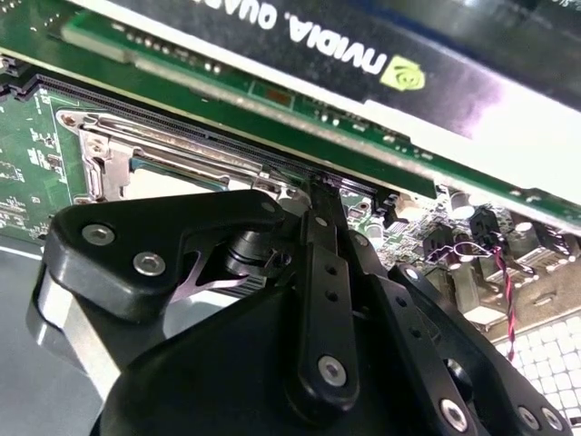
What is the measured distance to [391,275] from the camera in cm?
12.0

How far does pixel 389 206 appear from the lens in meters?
0.140

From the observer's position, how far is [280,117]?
43 mm

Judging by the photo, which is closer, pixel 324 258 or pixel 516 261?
pixel 324 258

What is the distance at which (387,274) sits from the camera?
0.117 metres

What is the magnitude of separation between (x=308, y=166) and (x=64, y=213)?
91 mm

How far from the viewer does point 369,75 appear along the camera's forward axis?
40mm

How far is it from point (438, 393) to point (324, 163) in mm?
61

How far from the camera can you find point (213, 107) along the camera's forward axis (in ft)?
0.313

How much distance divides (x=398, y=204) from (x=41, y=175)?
16.4 centimetres

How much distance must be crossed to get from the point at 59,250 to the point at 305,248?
0.195 feet

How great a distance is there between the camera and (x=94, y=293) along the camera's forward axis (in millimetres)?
68

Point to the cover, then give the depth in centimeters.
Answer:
(181, 144), 14.2 centimeters

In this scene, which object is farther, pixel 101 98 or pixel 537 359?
pixel 537 359

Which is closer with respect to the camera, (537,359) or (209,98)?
(209,98)

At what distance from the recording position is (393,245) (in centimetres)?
18.2

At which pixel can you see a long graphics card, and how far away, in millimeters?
(363, 82), 41 millimeters

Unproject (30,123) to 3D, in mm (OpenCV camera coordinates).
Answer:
(-105, -38, 144)

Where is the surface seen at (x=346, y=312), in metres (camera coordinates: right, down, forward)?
(0.013, 0.022, 0.080)
